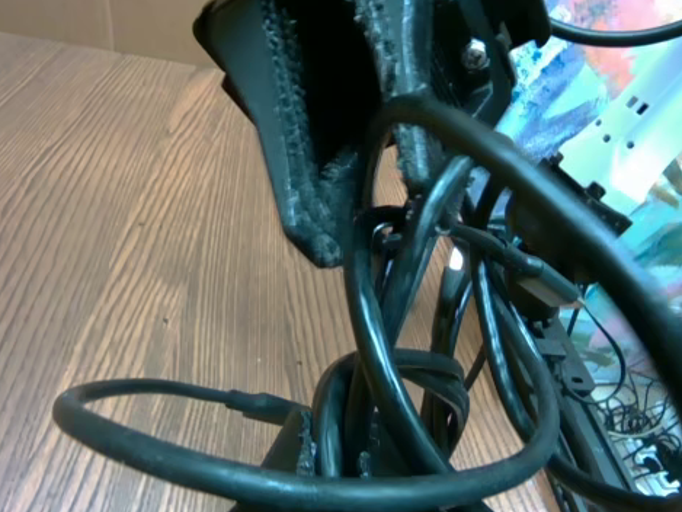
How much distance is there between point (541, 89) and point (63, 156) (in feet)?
2.73

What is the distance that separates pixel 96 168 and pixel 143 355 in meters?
0.28

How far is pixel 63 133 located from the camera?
0.58 m

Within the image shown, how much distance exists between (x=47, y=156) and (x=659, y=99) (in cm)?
60.1

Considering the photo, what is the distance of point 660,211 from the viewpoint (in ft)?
3.80

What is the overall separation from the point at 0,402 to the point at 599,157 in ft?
1.52

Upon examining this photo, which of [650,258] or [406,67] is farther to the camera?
[650,258]

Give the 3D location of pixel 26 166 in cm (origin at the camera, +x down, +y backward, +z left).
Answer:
(-9.9, -52.0, 34.7)

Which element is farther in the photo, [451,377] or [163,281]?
[163,281]

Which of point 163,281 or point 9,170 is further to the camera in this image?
point 9,170

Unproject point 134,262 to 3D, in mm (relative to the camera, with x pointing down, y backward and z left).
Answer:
(6, -445, 194)

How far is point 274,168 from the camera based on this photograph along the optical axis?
0.344ft

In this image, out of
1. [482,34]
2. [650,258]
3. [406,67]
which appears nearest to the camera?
[406,67]

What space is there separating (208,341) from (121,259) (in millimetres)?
127

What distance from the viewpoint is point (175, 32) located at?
790 millimetres

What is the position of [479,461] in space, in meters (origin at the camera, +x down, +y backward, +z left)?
(0.160, -0.366, -0.107)

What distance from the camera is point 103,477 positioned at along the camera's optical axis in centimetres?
30.1

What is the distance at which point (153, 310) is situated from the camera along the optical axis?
409mm

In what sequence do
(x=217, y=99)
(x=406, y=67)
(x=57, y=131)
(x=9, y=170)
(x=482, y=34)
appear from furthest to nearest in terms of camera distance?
(x=217, y=99)
(x=57, y=131)
(x=9, y=170)
(x=482, y=34)
(x=406, y=67)

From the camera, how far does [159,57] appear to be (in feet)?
2.67

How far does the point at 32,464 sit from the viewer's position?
29.7 cm

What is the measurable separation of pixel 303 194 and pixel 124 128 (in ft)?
1.99

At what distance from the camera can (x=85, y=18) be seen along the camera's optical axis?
770 millimetres
